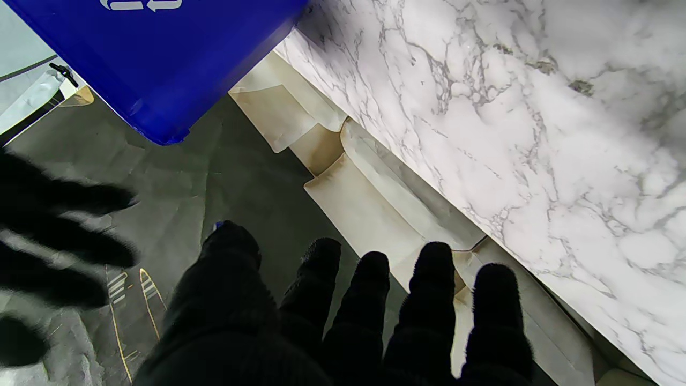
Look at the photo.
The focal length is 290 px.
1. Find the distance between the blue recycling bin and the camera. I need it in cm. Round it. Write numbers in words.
twenty-nine centimetres
